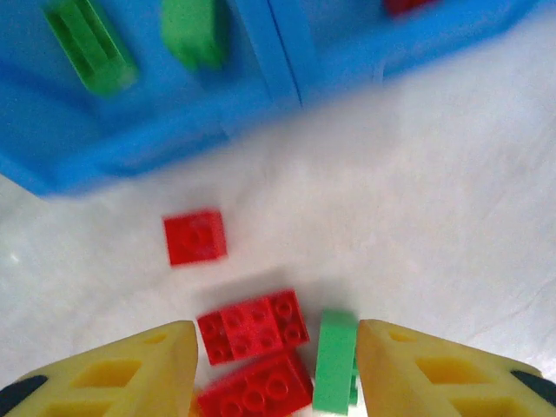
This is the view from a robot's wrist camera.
which way does the green brick at pixel column 334, row 360 need to move to get to the blue tray at pixel column 174, row 148? left or right? Answer in JSON. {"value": "left"}
If someone slid the green brick at pixel column 334, row 360 over to the blue tray at pixel column 174, row 148, would it travel up or down in the frame? Answer in JSON. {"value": "up"}
